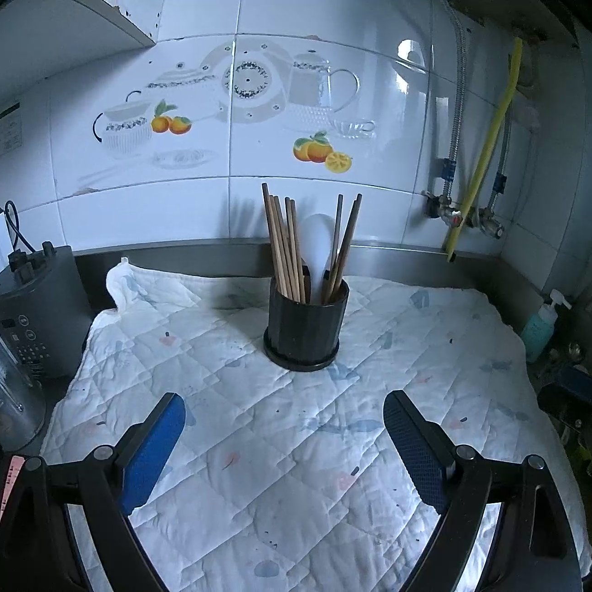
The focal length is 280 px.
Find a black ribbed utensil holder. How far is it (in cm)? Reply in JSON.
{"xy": [303, 334], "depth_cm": 35.3}
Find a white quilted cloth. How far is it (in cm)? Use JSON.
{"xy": [285, 486], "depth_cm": 25.5}
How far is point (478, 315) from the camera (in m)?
0.50
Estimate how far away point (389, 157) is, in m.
0.41
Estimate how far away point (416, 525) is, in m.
0.21
